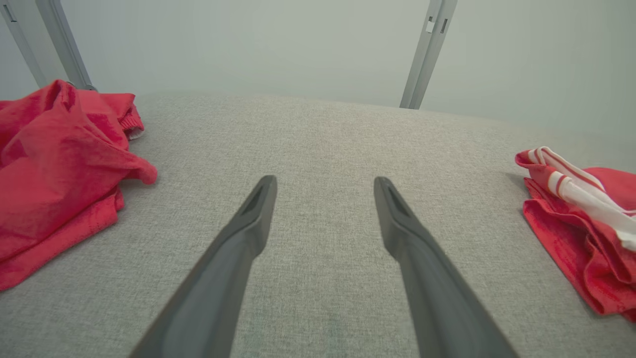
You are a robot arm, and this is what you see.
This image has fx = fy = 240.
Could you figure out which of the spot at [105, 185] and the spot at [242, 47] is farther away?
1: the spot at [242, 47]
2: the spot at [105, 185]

1

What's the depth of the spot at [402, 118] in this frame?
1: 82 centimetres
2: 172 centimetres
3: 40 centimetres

3

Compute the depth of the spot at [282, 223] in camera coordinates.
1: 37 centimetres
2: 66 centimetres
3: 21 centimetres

3

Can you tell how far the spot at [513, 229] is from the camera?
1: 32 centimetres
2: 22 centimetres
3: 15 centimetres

2

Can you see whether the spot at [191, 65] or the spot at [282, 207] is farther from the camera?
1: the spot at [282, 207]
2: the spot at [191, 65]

2

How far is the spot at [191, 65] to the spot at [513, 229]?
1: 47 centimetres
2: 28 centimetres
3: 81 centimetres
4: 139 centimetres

3

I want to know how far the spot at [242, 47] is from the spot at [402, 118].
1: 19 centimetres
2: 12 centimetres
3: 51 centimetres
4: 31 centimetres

3

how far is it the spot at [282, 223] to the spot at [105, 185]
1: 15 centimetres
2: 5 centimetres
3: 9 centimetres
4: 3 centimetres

1

